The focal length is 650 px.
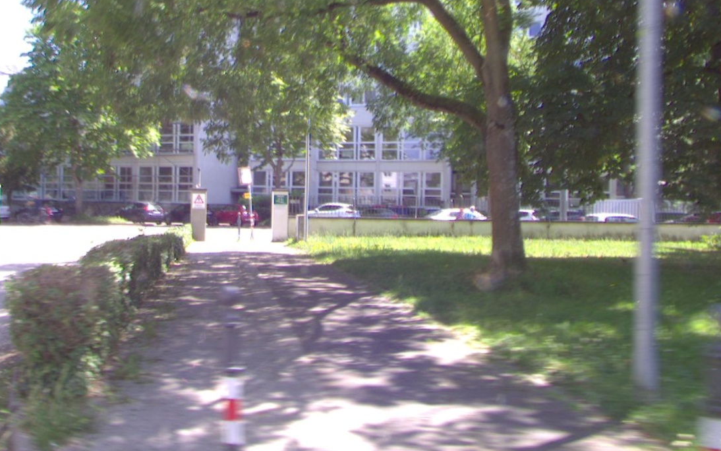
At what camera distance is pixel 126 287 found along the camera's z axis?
23.6ft

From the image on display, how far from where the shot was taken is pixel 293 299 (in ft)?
28.8

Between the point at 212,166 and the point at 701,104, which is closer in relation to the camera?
the point at 701,104

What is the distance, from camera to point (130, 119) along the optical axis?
10882mm

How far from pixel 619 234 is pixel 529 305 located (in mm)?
19884

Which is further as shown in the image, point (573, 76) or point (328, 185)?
point (328, 185)

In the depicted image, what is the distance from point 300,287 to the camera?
32.6ft

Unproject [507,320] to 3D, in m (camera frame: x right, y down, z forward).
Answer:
(1.58, 1.00, 7.52)

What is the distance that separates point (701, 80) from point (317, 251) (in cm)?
942

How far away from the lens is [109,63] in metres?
10.2

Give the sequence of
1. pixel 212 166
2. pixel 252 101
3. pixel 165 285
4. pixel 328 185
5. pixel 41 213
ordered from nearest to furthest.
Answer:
pixel 165 285 < pixel 252 101 < pixel 41 213 < pixel 212 166 < pixel 328 185

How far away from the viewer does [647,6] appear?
14.7ft

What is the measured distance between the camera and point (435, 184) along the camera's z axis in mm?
58731

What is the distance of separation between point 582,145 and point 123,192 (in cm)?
4146

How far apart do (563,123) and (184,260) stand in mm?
9402

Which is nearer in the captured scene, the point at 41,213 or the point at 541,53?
the point at 541,53

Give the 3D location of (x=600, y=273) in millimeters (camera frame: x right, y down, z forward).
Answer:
(4238, 817, 12507)

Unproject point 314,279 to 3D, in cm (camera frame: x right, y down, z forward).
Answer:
(-81, 89, 1128)

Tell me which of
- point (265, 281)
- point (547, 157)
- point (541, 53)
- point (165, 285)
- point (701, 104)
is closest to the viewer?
point (165, 285)

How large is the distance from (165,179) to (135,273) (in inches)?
1953

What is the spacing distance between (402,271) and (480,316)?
14.4 feet

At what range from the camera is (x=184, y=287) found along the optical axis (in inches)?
379

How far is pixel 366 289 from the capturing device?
10.2 m
